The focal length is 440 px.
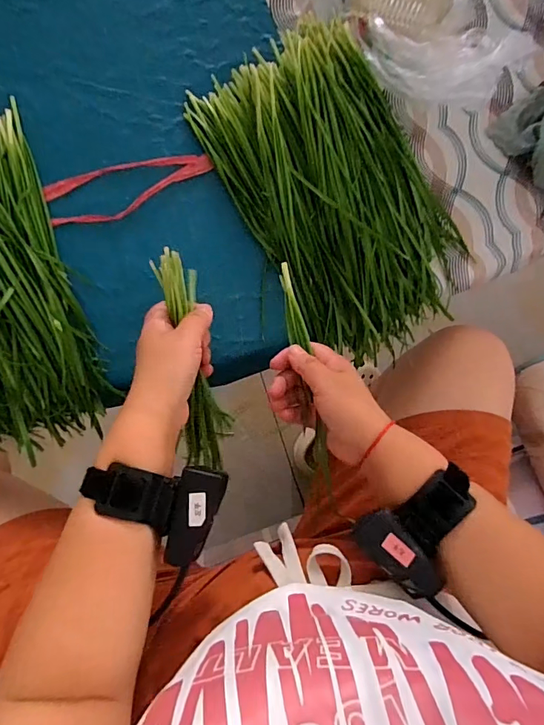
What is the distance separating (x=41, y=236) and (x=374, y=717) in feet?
1.532

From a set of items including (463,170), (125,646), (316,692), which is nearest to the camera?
(316,692)

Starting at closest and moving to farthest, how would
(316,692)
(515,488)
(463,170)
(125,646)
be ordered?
1. (316,692)
2. (125,646)
3. (463,170)
4. (515,488)

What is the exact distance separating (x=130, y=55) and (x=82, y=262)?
0.229m

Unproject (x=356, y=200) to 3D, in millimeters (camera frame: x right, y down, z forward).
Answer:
(86, -165, 448)

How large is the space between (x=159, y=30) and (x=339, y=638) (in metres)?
0.575

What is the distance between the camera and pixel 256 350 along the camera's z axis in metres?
0.468

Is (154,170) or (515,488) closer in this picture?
(154,170)

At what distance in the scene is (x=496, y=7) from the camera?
50.2cm

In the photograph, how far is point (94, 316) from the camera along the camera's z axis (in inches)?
17.71

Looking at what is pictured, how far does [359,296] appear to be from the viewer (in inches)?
18.34

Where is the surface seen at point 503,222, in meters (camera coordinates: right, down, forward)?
(0.266, -0.160, 0.504)

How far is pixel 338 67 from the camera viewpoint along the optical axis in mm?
444

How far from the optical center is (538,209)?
1.662 feet

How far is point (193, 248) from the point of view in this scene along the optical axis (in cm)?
46.9

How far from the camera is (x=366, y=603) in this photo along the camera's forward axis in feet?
0.914

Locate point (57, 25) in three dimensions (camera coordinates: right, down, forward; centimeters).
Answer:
(-22.5, -35.4, 46.1)

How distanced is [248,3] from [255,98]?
0.422 feet

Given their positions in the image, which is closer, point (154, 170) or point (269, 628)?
point (269, 628)

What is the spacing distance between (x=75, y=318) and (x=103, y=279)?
1.92 inches

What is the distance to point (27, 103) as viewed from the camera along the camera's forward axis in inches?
17.71

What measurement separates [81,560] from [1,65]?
0.492 m

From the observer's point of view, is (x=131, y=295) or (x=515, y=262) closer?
(x=131, y=295)
